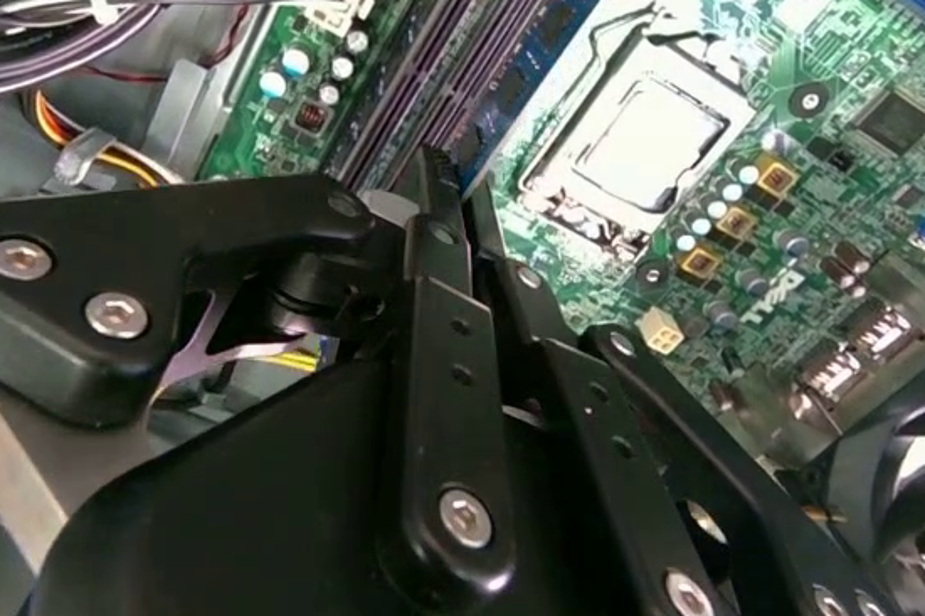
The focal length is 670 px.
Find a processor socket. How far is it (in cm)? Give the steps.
Location: (658, 118)
Endpoints: (575, 229), (701, 61)
Apparent size = sqrt((701 - 575)^2 + (229 - 61)^2) = 210 px
True size: about 6.4 cm
Depth = focal length * true size / apparent size = 670 * 6.4 / 210 = 20.4 cm
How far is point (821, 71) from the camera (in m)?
0.200
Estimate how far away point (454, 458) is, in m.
0.072
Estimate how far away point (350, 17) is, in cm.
17.1
